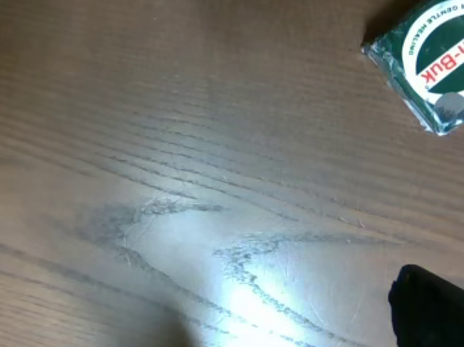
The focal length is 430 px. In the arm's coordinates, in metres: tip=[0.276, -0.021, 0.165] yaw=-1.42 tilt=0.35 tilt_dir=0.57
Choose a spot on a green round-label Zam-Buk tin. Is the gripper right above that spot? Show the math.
Green round-label Zam-Buk tin: at (462, 50)
Where the gripper would land: (221, 155)
Gap right in the image ≈ 0.123 m
Gap up in the image ≈ 0.064 m
Image right, in the arm's axes = (cos(yaw), sin(yaw)) = (cos(-1.42), sin(-1.42)) = (0.150, -0.989)
Image up, in the arm's axes = (-sin(yaw), cos(yaw)) = (0.989, 0.150)
Move = gap right × image right + gap up × image up = 0.123 × (0.150, -0.989) + 0.064 × (0.989, 0.150) = (0.082, -0.112) m
New position = tip + move = (0.276, -0.021) + (0.082, -0.112) = (0.358, -0.133) m
Length of the move = √(0.082² + (-0.112)²) = 0.139 m
Lined up (within 0.02 m)? 0.139 ≥ 0.02, so no
